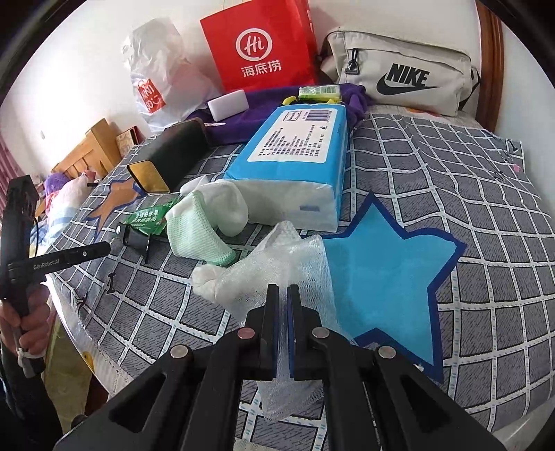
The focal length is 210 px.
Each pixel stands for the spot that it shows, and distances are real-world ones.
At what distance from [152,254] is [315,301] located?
0.585ft

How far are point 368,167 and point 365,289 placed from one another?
0.477ft

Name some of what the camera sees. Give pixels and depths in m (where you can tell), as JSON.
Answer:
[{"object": "blue tissue pack", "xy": [298, 146], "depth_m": 0.165}, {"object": "grey checked bedspread", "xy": [451, 167], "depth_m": 0.196}, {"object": "white-and-green sock", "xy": [198, 232], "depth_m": 0.153}, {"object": "white mesh net cloth", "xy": [291, 257]}]

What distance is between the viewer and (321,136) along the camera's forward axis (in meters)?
0.169

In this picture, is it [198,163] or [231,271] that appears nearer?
[231,271]

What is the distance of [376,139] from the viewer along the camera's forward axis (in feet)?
0.840

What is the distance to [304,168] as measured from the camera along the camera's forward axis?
0.146 metres

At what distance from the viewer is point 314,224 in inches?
6.83

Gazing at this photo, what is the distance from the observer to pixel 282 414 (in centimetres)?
9.4

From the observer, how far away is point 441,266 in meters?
0.126

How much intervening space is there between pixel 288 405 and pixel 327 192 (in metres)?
0.140

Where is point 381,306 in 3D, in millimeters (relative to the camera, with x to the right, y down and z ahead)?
(65, 46, 124)

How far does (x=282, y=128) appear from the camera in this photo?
19.1cm

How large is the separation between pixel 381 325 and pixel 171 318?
0.160 meters

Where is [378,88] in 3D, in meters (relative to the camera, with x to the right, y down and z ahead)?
(0.194, -0.297, 0.323)

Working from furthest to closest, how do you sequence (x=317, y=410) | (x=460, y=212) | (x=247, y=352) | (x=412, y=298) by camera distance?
(x=460, y=212) > (x=412, y=298) > (x=317, y=410) > (x=247, y=352)

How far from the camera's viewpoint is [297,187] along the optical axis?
145 millimetres

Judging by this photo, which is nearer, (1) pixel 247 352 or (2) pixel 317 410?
(1) pixel 247 352
